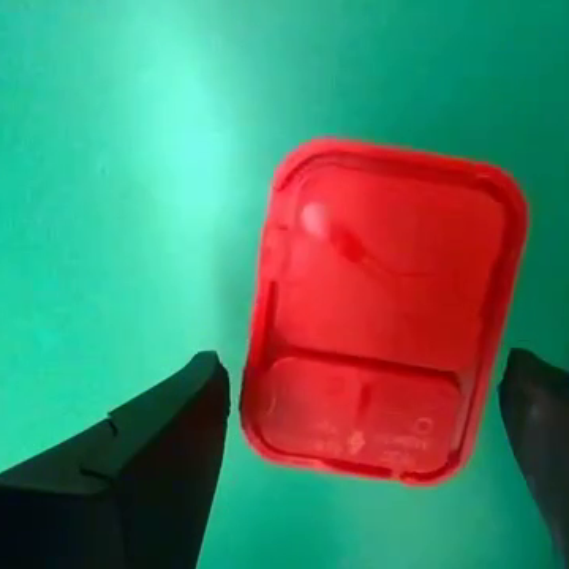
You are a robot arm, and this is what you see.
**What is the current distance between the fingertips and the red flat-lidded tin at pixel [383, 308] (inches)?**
Around 0.7 inches to the red flat-lidded tin at pixel [383, 308].

